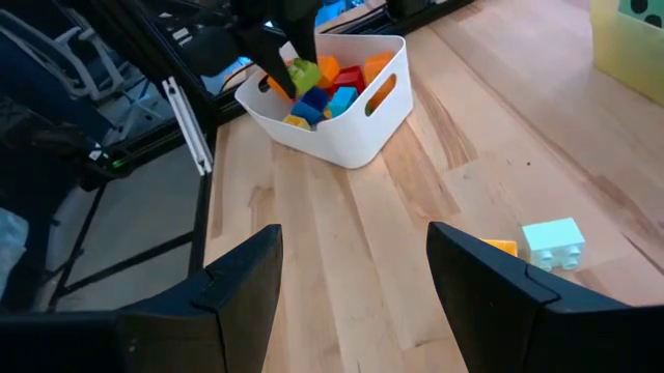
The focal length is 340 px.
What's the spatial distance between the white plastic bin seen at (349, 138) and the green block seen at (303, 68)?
10 cm.
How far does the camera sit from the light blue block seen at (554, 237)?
22 cm.
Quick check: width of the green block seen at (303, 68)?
3 cm.
